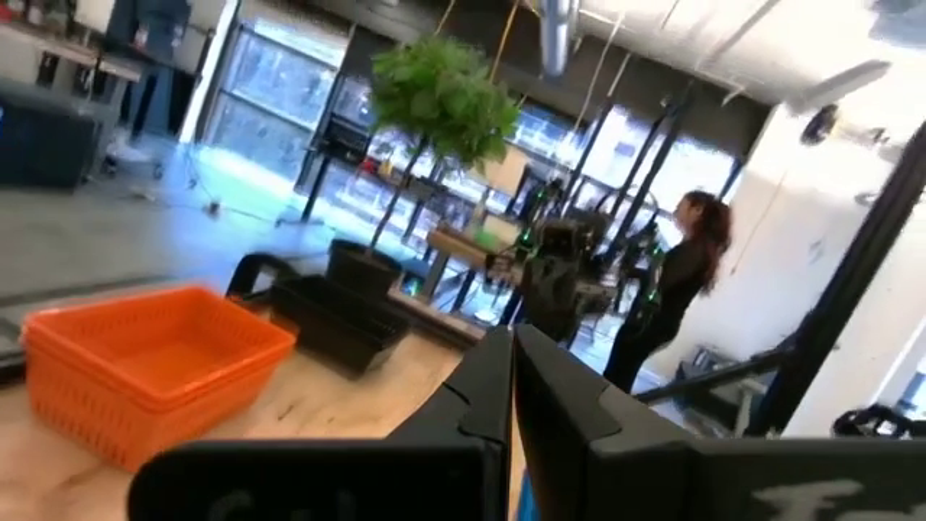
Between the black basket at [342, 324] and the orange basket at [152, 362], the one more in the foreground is the orange basket.
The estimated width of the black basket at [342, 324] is 16.1 centimeters.
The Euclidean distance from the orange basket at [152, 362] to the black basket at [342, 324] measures 19.5 centimeters.
